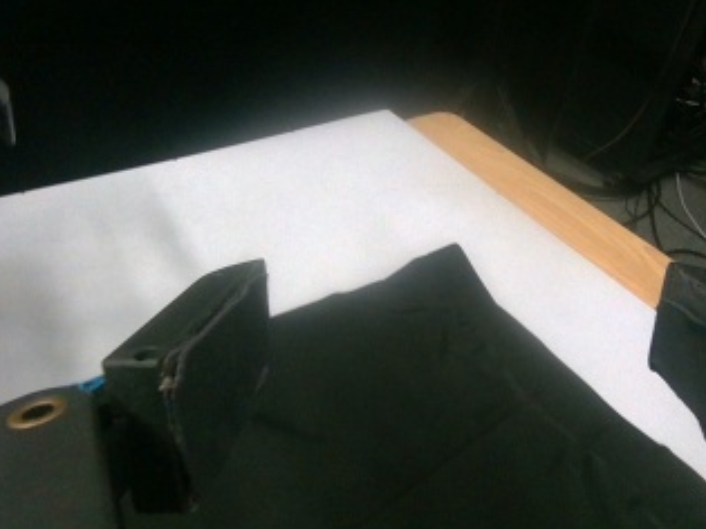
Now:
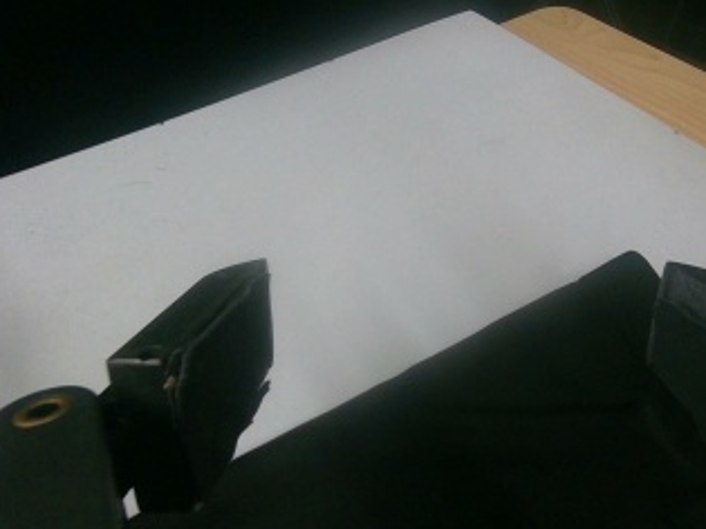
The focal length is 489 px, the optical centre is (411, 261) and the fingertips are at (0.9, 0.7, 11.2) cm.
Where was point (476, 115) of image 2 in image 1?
[383, 174]
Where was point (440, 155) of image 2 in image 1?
[358, 196]
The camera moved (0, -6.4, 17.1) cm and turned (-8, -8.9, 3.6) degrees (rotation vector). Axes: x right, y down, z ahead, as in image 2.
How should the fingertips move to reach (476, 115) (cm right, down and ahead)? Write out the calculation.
Same point in image 1: (383, 174)
Lens distortion: small
Corrected for the turn = (383, 174) rotated by (8, 8.9, -3.6) degrees = (452, 100)
Shift in x = 452 - 476 = -24 px
Pixels from centre = 452 - 411 = 41 px
Depth = (focal length * move right - pixels from centre * move ahead) / shift = (489 * 0 - 41 * 17.1) / (-24) = (0 - 701.1) / (-24) = -701.1 / (-24) = 29.2 cm
Right of the camera = (x - centre x) * depth / focal length = (476 - 411) * 29.2 / 489 = 3.9 cm
Down from the camera = (y - centre y) * depth / focal length = (115 - 261) * 29.2 / 489 = -8.7 cm
Offset = (right, down, depth) - fingertips = (3.9, -8.7, 29.2) - (0.9, 0.7, 11.2) = (3.0, -9.4, 18.0) cm
Is that point where the fingertips would close? no
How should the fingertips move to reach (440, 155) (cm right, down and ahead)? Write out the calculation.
Same point in image 1: (358, 196)
Lens distortion: small
Corrected for the turn = (358, 196) rotated by (8, 8.9, -3.6) degrees = (428, 126)
Shift in y = 126 - 155 = -29 px
Pixels from centre = 126 - 261 = -135 px
Depth = (focal length * move down - pixels from centre * move ahead) / shift = (489 * (-6.4) - (-135) * 17.1) / (-29) = (-3129.6 - (-2308.5)) / (-29) = -821.1 / (-29) = 28.3 cm
Right of the camera = (x - centre x) * depth / focal length = (440 - 411) * 28.3 / 489 = 1.7 cm
Down from the camera = (y - centre y) * depth / focal length = (155 - 261) * 28.3 / 489 = -6.1 cm
Offset = (right, down, depth) - fingertips = (1.7, -6.1, 28.3) - (0.9, 0.7, 11.2) = (0.8, -6.8, 17.1) cm
Is that point where the fingertips would close? no
